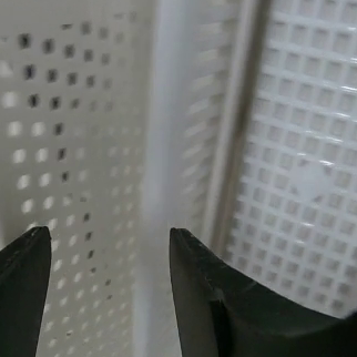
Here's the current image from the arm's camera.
* **the tray seen at (340,140) from gripper fingertips (millimetres):** 91
